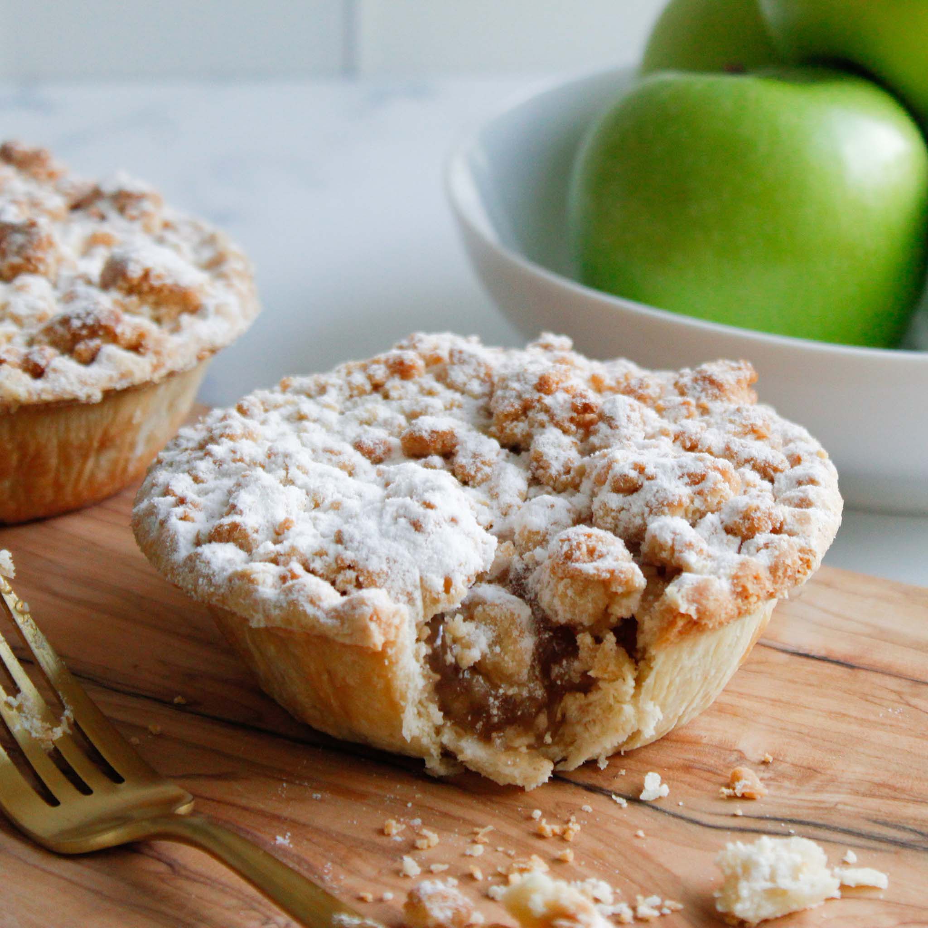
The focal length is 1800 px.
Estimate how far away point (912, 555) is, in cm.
36.8
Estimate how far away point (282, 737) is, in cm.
30.3
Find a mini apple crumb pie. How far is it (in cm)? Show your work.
Pixel: (495, 546)
Opposite edges: (145, 546), (829, 540)
Size in the image = sqrt((829 - 145)^2 + (546 - 540)^2) = 684 px
Actual size ≈ 11.2 cm
Depth = focal length * actual size / size in the image = 1800 * 11.2 / 684 = 29.5 cm
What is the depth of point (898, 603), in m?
0.341
